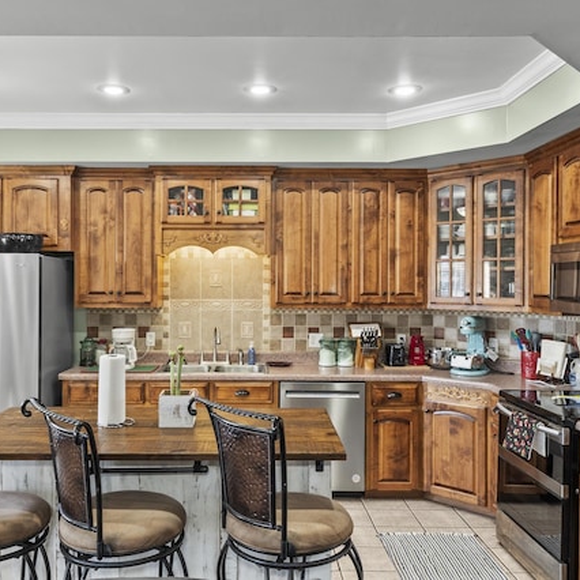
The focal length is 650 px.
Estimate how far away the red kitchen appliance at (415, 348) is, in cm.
506.2
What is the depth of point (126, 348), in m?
5.04
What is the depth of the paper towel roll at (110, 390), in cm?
277.5
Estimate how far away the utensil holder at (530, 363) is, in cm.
442.2
